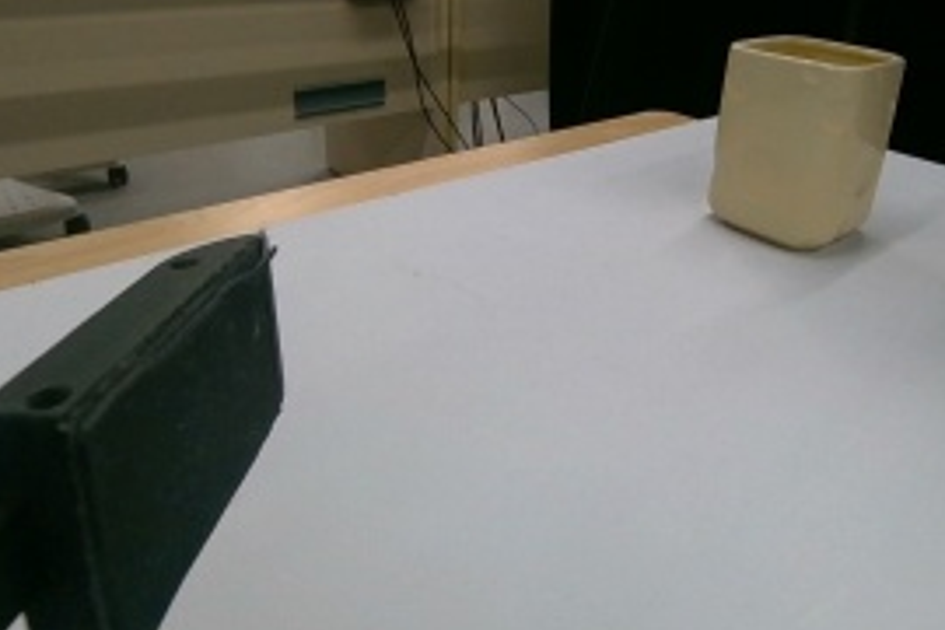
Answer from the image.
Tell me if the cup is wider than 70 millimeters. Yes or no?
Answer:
yes
